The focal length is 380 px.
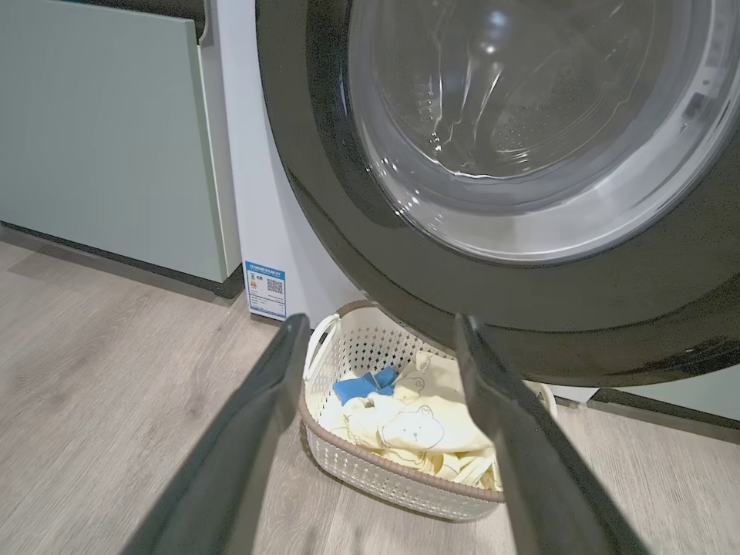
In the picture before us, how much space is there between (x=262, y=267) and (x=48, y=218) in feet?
1.375

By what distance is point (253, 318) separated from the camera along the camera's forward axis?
726mm

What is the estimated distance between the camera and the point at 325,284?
587 mm

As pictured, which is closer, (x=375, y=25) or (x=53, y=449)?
(x=375, y=25)

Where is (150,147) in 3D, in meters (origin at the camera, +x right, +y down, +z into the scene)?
(-0.298, -0.176, 0.510)

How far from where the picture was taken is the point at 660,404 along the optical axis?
0.593m

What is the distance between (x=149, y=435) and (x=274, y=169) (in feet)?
1.372

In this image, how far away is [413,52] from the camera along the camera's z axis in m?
0.376

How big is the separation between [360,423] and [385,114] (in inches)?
14.74

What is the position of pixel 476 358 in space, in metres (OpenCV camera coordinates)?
(0.024, 0.018, 0.084)

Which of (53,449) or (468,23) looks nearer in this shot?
(468,23)

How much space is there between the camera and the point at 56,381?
59.7 centimetres

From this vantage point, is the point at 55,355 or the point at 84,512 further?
the point at 55,355

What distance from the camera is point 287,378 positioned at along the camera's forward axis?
8.3 cm

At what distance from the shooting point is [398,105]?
0.408m

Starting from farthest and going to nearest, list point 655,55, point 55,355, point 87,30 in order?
point 55,355
point 87,30
point 655,55

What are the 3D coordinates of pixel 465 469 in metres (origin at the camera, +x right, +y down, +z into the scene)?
(0.113, 0.226, 0.440)

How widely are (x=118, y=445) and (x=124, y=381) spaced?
0.109 metres

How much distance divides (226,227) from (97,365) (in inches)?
12.59

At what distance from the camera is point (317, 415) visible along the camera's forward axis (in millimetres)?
537

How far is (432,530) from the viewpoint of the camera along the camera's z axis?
480 mm

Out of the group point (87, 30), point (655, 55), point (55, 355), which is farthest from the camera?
point (55, 355)

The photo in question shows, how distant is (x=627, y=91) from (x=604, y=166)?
0.247ft
